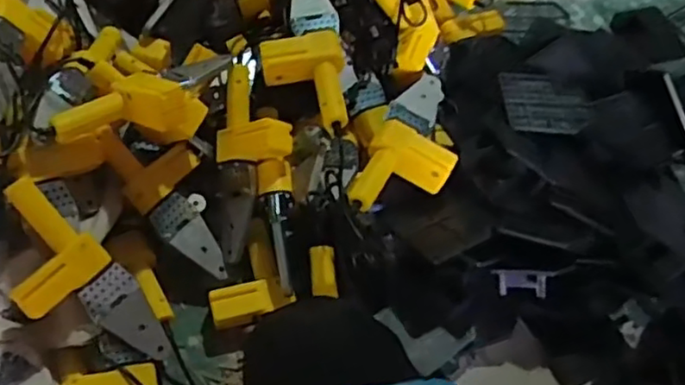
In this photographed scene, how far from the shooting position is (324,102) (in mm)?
877

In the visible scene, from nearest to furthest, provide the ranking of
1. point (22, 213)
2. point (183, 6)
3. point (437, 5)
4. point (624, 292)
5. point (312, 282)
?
point (22, 213) < point (312, 282) < point (624, 292) < point (183, 6) < point (437, 5)

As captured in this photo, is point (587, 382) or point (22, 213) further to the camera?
point (587, 382)

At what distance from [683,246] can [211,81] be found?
2.277 ft

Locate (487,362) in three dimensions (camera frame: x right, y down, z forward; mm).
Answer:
(195, 233, 912)

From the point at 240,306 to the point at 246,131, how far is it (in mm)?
239

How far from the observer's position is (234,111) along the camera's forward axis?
918 mm

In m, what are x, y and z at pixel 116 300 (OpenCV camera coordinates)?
(-0.281, 0.134, 0.774)

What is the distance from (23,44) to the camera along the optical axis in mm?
786

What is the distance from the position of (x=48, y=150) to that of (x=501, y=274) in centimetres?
60.4

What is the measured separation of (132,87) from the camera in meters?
0.79

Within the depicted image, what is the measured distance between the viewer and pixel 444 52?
3.708ft

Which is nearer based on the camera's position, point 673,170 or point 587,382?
point 587,382

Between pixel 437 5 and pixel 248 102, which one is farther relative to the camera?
pixel 437 5

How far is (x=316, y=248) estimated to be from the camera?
88.2cm

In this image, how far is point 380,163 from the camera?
0.90 m

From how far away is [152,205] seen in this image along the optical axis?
85.5 centimetres

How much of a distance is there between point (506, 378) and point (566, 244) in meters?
0.20

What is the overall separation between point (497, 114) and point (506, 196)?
0.15m

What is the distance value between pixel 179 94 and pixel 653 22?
3.290 ft

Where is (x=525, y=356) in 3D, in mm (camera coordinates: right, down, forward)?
(246, 223, 916)

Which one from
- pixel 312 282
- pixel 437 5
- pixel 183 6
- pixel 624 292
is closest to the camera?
pixel 312 282

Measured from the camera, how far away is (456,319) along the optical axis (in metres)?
0.91
